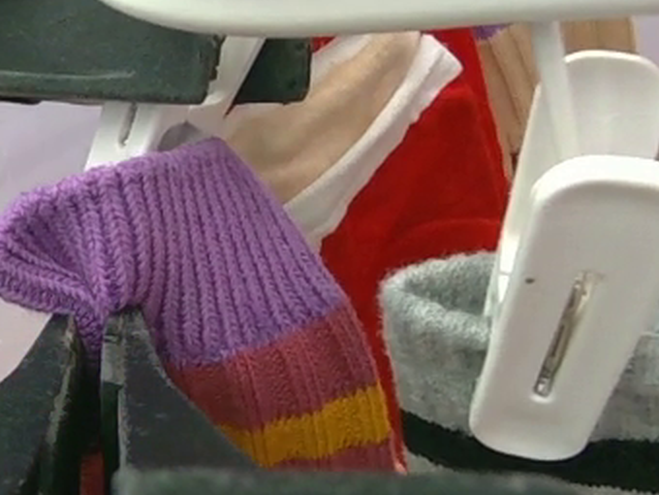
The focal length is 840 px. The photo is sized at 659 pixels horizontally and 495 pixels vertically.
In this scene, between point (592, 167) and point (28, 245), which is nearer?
point (592, 167)

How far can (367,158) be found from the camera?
0.21 m

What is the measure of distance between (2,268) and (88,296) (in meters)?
0.01

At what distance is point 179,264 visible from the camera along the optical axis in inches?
5.52

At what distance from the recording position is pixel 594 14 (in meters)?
0.08

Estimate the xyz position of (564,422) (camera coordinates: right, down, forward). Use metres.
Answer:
(0.028, 0.022, 0.113)

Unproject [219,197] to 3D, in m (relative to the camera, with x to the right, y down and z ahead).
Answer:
(-0.020, -0.009, 0.146)

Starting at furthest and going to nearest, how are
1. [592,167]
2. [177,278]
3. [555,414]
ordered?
[177,278] > [555,414] > [592,167]

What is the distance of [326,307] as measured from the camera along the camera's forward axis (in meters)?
0.16

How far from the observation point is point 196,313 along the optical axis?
144mm

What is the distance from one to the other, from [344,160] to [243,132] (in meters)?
0.03

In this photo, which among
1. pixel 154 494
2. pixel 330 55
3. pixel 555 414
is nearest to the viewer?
pixel 154 494

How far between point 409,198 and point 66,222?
5.76 inches

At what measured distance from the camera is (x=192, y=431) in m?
0.09

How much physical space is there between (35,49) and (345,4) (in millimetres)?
78

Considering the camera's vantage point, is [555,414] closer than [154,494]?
No

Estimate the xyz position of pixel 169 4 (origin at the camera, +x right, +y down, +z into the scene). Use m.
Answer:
(-0.018, -0.027, 0.092)

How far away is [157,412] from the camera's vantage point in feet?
0.31

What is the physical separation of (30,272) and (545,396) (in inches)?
2.98

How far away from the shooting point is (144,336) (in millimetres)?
125

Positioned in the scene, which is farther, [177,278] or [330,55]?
[330,55]

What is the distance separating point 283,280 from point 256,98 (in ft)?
0.11

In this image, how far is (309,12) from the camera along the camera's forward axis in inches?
3.47
